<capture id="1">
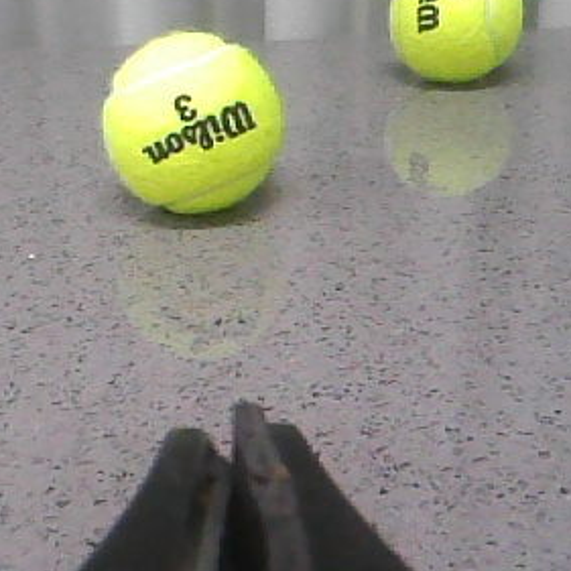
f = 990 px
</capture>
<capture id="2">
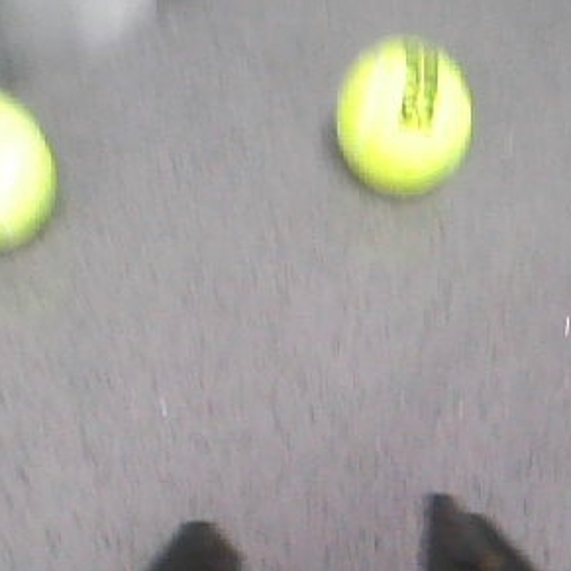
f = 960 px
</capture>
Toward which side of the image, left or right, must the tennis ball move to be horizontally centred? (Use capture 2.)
left
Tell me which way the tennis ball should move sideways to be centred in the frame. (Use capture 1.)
right
